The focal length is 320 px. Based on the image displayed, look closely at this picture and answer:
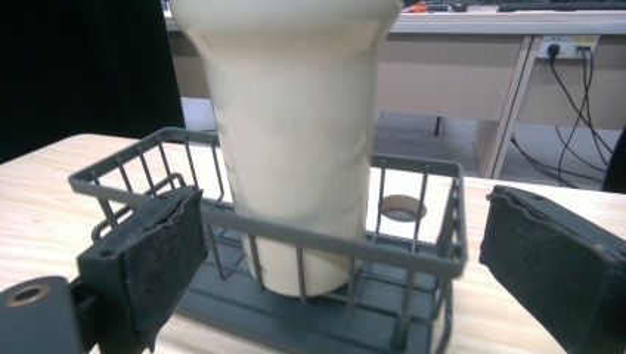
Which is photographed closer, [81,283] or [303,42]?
[81,283]

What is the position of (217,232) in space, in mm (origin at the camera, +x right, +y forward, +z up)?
(-84, 284, -49)

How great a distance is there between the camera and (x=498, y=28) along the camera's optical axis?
4.239ft

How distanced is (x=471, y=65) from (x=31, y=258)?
1577 millimetres

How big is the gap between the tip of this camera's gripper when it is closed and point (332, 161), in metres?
0.036

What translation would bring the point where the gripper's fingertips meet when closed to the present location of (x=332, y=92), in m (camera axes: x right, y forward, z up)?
(-0.001, 0.018, 0.041)

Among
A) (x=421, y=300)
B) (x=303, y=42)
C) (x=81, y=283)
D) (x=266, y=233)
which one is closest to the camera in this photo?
(x=81, y=283)

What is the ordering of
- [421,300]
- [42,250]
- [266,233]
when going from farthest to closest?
1. [42,250]
2. [421,300]
3. [266,233]

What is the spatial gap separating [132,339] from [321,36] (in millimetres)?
105

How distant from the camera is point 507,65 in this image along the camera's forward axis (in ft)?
4.508

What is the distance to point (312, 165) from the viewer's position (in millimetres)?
143

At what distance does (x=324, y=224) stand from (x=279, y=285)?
0.173ft

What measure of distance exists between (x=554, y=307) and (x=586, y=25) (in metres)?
1.639

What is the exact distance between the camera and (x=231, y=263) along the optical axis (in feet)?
0.831

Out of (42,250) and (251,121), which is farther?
(42,250)

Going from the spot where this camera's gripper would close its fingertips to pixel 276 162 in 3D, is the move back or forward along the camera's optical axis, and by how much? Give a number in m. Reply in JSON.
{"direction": "forward", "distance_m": 0.030}

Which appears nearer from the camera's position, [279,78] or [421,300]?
[279,78]

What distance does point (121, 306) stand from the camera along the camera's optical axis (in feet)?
0.203

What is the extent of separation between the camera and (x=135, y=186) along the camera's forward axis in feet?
1.327

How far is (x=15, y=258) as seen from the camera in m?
0.297

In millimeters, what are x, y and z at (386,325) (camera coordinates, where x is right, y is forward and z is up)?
(47, 204, -95)

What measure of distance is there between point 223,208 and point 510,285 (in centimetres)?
23.9

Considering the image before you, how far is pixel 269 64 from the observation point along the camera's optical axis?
0.399ft

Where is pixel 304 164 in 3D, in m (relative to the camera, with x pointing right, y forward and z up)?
(-0.003, 0.143, 0.005)

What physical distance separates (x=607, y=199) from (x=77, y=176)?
0.514 m

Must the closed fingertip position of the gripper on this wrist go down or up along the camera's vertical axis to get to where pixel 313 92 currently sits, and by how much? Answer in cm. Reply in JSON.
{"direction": "up", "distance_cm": 4.0}

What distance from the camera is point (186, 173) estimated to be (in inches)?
16.97
